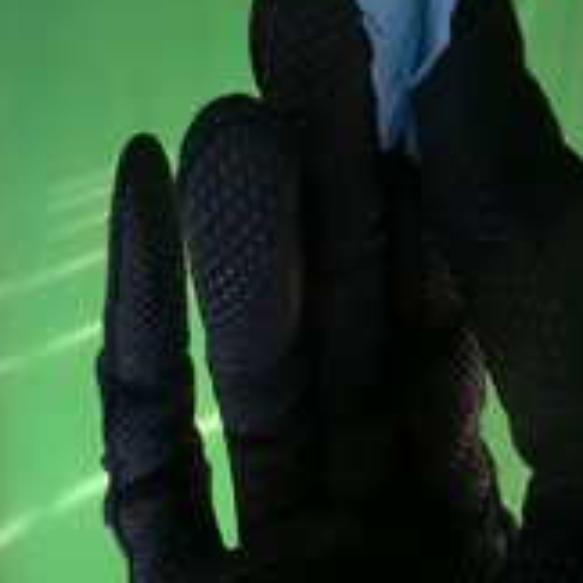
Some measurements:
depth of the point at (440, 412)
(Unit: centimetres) 9.2 centimetres
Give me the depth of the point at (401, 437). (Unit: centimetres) 9.4 centimetres
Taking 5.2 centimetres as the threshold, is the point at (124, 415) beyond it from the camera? yes
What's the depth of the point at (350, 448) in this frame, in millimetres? 92 millimetres
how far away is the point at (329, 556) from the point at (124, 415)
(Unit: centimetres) 6.1 centimetres
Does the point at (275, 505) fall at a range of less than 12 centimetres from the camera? yes
